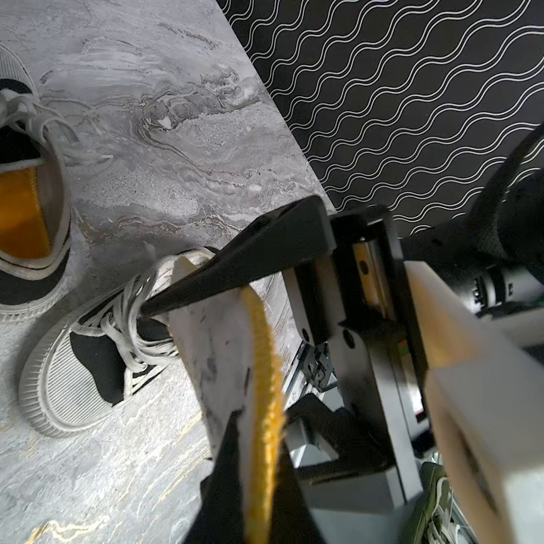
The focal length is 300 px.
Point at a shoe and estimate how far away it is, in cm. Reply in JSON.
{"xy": [102, 352], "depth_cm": 27.8}
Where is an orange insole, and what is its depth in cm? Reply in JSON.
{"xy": [6, 202], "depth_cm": 26.1}
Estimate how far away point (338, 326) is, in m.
0.145
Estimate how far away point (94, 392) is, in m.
0.270
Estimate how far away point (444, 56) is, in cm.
49.2
